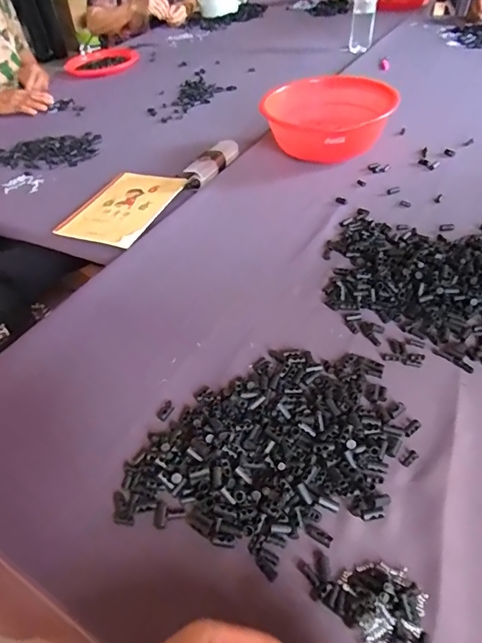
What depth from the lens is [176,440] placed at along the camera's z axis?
1.410 ft

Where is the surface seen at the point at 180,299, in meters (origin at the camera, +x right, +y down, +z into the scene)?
(-0.078, -0.029, 0.583)

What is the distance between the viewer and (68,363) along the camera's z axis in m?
0.514

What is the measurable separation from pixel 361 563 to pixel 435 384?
0.653ft

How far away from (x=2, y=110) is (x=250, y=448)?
1259mm

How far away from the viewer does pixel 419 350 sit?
50.1 cm

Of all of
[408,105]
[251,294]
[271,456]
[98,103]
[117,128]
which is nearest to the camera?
[271,456]

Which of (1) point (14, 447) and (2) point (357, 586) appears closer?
(2) point (357, 586)

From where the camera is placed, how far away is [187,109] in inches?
45.64

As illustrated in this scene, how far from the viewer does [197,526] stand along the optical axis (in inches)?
15.02

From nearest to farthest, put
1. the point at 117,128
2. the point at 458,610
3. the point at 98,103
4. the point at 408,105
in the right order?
the point at 458,610
the point at 408,105
the point at 117,128
the point at 98,103

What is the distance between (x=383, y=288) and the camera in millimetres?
559

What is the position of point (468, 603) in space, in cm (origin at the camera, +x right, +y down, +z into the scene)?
(16.5, 20.5, 32.8)

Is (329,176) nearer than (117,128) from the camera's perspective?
Yes

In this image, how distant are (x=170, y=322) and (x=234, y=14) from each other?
1846mm

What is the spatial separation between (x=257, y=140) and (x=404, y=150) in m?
0.292

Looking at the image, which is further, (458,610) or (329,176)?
(329,176)

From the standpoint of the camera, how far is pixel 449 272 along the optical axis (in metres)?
0.558

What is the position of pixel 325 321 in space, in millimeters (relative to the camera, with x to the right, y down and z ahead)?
(102, 0, 545)

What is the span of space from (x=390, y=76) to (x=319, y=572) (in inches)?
47.66

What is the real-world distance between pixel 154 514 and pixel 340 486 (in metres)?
0.163

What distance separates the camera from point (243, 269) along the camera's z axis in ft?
2.057

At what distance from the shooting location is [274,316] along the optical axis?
558 mm
